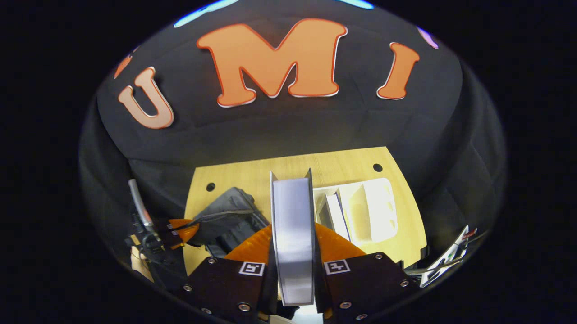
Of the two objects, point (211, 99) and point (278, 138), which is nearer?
point (211, 99)

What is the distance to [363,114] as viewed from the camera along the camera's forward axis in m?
0.469

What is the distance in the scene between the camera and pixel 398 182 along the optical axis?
0.564 meters

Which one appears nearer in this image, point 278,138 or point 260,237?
point 260,237

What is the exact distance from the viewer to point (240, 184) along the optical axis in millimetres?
657

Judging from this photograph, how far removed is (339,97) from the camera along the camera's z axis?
391 millimetres

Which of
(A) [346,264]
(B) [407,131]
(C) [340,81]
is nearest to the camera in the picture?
(A) [346,264]

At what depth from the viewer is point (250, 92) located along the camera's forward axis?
13.55 inches

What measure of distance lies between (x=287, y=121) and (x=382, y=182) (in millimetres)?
401

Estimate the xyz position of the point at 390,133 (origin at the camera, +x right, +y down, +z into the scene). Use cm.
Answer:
(51.3, -18.7, 58.6)

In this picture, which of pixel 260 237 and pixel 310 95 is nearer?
pixel 260 237

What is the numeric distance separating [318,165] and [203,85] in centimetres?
60.6

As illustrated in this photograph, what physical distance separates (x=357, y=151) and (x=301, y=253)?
732mm

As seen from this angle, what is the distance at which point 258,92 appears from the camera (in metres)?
0.352

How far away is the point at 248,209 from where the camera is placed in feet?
1.685

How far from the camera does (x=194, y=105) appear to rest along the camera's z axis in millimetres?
340

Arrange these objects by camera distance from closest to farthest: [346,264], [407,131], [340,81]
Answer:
[346,264]
[340,81]
[407,131]

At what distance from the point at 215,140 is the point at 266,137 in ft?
0.712

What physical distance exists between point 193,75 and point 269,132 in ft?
1.213

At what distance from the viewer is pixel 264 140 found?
1.921ft

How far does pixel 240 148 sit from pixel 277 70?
42.3 centimetres

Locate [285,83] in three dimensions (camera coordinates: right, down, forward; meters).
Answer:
(-0.010, -0.255, 0.331)

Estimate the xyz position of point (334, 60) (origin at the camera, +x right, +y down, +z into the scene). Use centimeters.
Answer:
(11.6, -30.7, 26.0)
